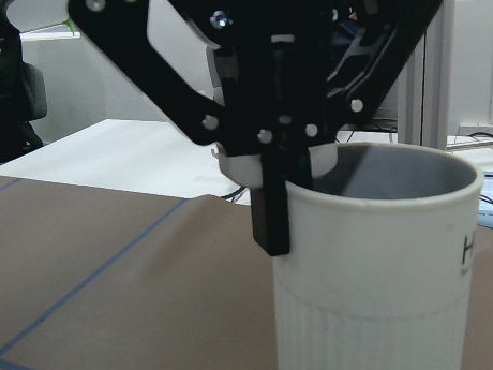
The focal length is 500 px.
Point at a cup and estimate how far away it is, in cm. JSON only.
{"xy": [373, 279], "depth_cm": 18.6}
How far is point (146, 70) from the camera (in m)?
0.17
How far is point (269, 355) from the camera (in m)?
0.51
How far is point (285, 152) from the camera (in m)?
0.19
